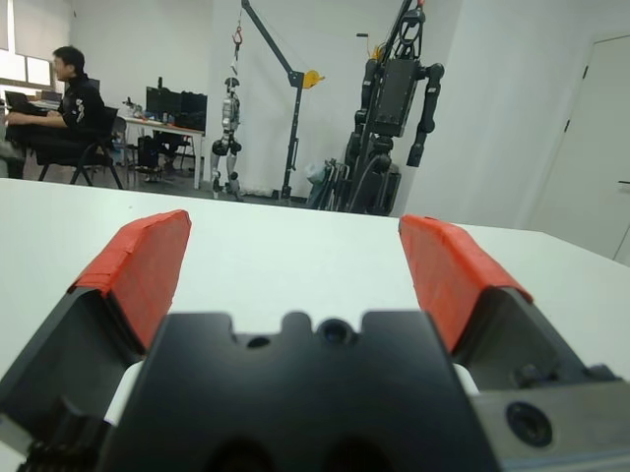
distance camera to point x=421, y=181:
9.7 feet
point x=559, y=117 range from camera:
9.3 feet
point x=576, y=235 depth:
8.6 feet
viewer distance to point x=446, y=199:
10.0 feet
point x=360, y=181-to-point x=586, y=190 depth gap:
1.7 feet
